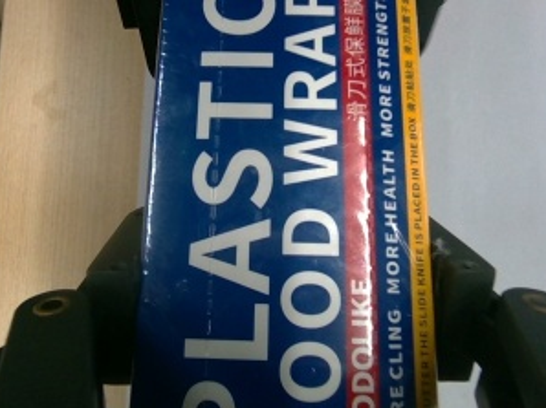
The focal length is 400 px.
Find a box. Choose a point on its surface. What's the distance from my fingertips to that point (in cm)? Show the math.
Where the fingertips would meet: pixel (281, 242), depth ≈ 11.2 cm
Box: pixel (275, 211), depth ≈ 7.4 cm
Forward = object depth - fingertip depth = 7.4 - 11.2 = -3.8 cm
Right of the fingertips ≈ -0.4 cm
Down from the fingertips ≈ -0.8 cm
Total distance = √(forward² + right² + down²) = √((-3.8)² + (-0.4)² + (-0.8)²) = 3.9 cm
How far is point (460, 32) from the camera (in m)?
0.180
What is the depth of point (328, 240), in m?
0.073
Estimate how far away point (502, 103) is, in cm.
17.6
